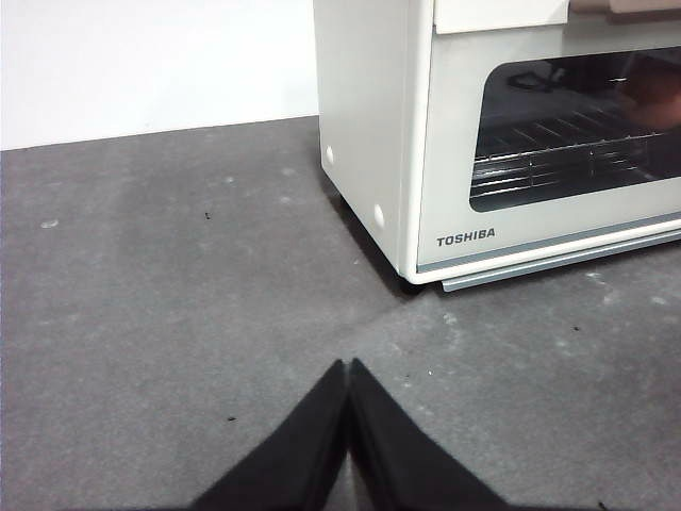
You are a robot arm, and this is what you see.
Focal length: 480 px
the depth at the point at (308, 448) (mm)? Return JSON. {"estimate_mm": 80}
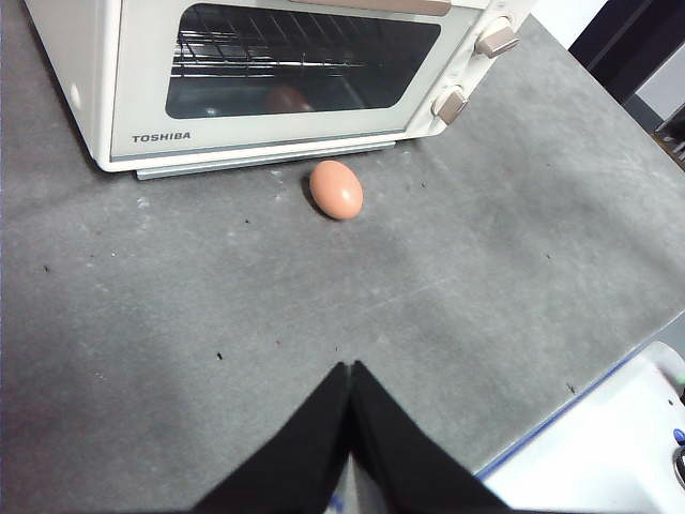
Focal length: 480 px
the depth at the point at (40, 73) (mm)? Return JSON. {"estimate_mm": 405}
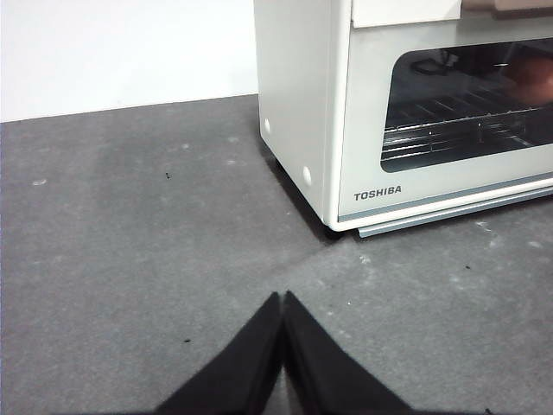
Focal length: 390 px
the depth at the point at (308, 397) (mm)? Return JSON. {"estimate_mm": 71}
